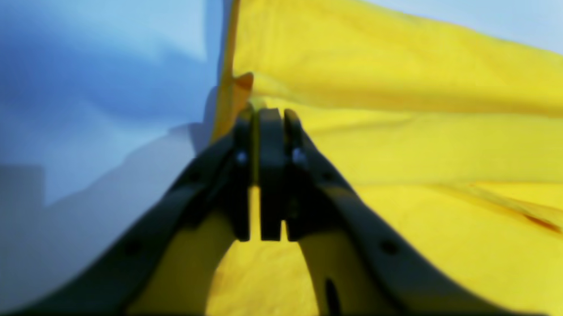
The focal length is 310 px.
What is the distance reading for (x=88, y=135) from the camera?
0.149m

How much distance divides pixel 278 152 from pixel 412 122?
148 millimetres

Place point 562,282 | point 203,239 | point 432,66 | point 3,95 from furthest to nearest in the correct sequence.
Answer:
point 562,282 → point 432,66 → point 3,95 → point 203,239

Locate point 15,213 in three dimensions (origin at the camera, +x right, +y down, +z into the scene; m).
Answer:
(-0.130, 0.028, 0.143)

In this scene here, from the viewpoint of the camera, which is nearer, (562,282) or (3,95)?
(3,95)

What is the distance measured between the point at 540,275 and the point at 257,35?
325 millimetres

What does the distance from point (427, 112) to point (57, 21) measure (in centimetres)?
22.7

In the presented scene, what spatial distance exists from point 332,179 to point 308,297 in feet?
0.450

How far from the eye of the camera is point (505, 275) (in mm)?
277

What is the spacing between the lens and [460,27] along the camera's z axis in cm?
21.9

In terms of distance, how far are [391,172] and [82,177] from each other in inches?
7.27

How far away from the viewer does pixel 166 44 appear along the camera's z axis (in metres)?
0.156

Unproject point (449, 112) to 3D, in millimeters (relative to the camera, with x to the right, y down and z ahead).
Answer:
(119, -33, 225)

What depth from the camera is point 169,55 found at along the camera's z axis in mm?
157

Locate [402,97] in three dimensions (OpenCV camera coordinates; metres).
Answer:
(0.082, -0.041, 0.212)

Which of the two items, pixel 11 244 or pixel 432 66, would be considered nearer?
pixel 11 244

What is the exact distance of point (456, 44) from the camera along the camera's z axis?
0.220 m

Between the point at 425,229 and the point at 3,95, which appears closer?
the point at 3,95

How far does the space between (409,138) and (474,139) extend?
0.057m

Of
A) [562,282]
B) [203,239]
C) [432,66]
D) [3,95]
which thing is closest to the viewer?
[203,239]

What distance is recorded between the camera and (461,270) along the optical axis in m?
0.260

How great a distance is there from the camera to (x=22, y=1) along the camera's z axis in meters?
0.136

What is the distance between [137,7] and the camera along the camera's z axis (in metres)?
0.150
